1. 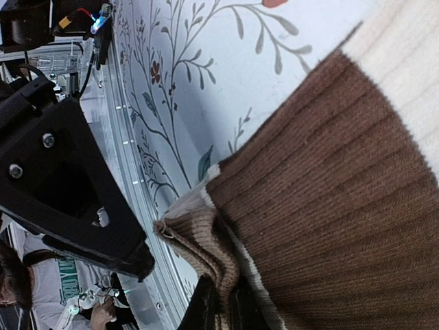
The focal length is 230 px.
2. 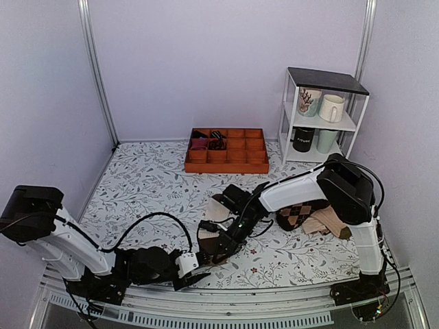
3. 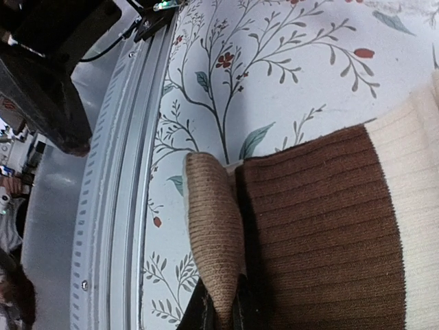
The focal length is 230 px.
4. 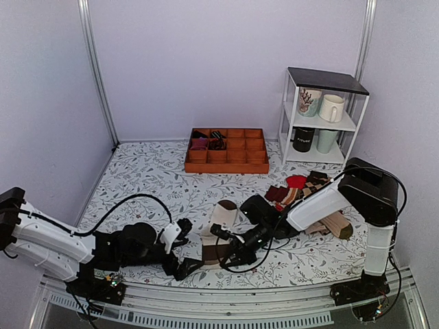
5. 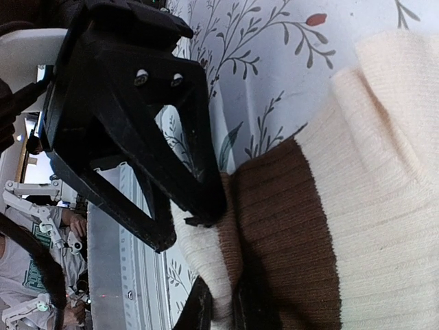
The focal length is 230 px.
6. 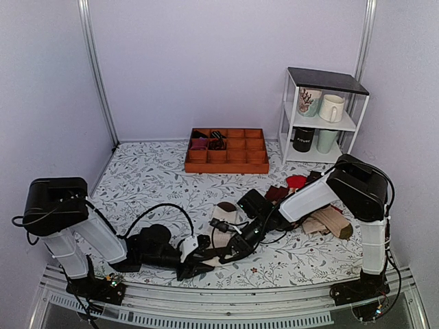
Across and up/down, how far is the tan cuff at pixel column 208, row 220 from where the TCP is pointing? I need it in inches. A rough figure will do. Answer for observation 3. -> left 0, then up 1
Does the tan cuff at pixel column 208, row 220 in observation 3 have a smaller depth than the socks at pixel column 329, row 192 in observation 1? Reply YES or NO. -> NO.
